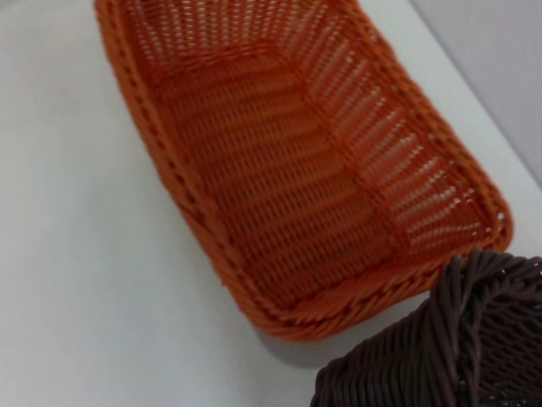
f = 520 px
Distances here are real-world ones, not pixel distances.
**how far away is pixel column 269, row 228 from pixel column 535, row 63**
That's roughly 287 millimetres.

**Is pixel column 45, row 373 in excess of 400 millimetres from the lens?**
nope

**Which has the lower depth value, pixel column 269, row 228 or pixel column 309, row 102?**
Pixel column 269, row 228 is closest.

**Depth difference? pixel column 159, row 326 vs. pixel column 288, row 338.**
It's 63 millimetres farther away.

